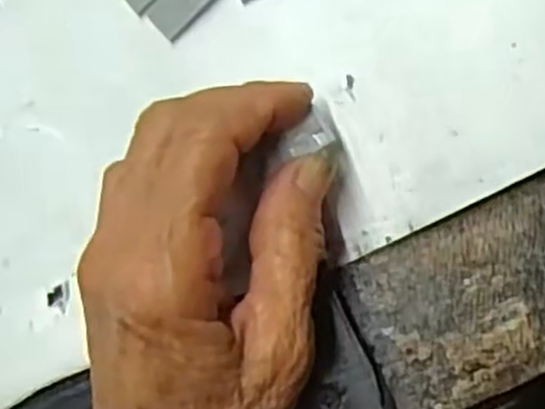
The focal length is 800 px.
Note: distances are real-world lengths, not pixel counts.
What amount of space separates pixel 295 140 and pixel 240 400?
0.07 metres

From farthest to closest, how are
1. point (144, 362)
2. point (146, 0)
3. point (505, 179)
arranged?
point (146, 0) > point (505, 179) > point (144, 362)

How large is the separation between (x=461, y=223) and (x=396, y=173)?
0.03m

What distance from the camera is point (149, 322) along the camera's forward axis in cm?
19.1

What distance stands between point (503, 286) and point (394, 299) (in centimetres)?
3.5

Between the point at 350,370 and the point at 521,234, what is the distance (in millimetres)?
68

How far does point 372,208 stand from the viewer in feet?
0.83

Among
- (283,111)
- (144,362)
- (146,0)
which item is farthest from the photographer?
(146,0)

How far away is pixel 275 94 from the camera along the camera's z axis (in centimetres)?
21.6

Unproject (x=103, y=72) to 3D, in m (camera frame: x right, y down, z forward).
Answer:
(-0.056, -0.044, 0.272)

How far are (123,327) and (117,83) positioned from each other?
0.10 metres

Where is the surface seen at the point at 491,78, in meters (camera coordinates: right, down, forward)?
(0.068, -0.039, 0.242)

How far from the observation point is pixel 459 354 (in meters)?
0.25

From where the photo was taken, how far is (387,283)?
25.7 cm

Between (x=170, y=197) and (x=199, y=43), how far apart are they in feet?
0.27

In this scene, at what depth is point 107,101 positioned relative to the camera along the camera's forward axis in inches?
10.72

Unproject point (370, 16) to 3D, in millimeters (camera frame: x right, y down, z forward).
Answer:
(31, -60, 253)

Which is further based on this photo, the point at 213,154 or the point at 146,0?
the point at 146,0

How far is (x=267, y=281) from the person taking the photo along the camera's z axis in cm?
21.4

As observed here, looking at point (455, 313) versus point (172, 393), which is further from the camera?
point (455, 313)

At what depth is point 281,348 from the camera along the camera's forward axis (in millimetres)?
205

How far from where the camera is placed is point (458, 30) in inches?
9.67

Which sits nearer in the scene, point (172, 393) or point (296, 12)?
point (172, 393)
